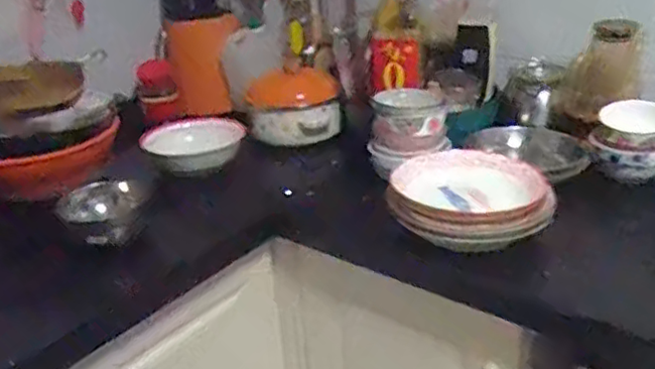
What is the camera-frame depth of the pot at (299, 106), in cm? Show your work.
Edge pixels: (246, 106), (340, 106)
Physical size across the view ≈ 17.6 cm
Size in the image = 340 − 246 = 94 px
Focal length ≈ 640 px
Depth = focal length × physical size ÷ size in the image = 640 × 17.6 ÷ 94 = 119.8 cm
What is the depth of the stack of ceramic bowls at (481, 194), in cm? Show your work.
Edge pixels: (386, 200), (557, 201)
Physical size across the view ≈ 23.0 cm
Size in the image = √((557 − 386)² + (201 − 200)²) = 171 px
Depth = focal length × physical size ÷ size in the image = 640 × 23.0 ÷ 171 = 86.1 cm
